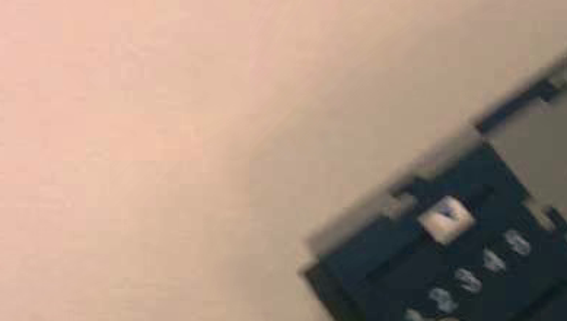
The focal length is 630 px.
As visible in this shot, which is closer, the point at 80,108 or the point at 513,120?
the point at 513,120

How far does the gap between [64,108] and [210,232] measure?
12.3 centimetres

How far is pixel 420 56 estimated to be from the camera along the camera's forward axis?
412mm

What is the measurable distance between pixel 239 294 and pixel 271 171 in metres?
0.077

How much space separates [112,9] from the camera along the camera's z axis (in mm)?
448

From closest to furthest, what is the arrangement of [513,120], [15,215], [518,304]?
[518,304] → [513,120] → [15,215]

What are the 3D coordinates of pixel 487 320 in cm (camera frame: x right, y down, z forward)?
(9.2, 7.2, 27.1)

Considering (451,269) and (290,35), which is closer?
(451,269)

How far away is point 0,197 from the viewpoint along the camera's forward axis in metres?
0.415

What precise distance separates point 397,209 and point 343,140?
11.3 centimetres

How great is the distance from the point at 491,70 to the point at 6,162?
12.11 inches

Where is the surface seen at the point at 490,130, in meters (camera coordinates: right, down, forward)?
(0.101, -0.015, 0.301)

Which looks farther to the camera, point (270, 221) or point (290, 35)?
point (290, 35)

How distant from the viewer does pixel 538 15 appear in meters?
0.412

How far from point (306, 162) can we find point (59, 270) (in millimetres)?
159

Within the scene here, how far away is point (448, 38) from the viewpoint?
41.4cm

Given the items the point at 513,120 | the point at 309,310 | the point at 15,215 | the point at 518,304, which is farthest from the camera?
the point at 15,215

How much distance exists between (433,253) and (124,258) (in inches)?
7.70

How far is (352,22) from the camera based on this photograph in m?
0.425

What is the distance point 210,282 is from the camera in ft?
1.253

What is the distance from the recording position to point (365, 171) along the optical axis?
39.2 centimetres

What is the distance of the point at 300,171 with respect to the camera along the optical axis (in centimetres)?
39.7

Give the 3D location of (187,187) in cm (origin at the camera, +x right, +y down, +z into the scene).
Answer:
(-5.7, 1.7, 40.3)
